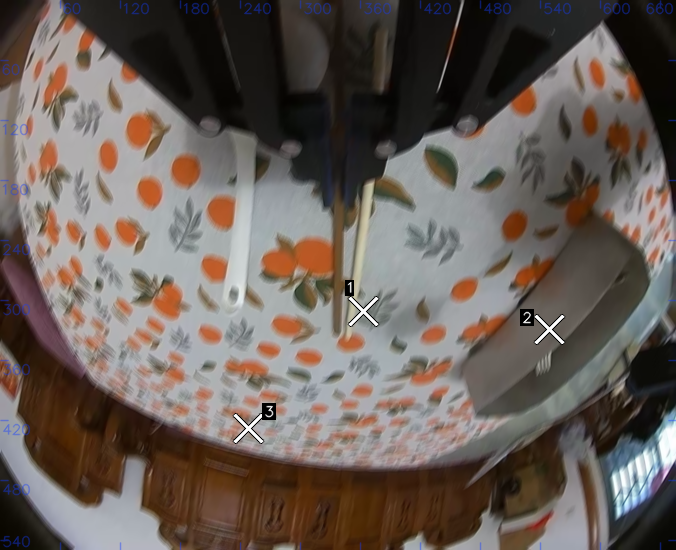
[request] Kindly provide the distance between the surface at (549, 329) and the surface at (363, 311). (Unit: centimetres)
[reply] 14.4 cm
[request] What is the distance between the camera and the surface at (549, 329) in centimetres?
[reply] 14.2 cm
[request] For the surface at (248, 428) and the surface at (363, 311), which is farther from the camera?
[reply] the surface at (248, 428)
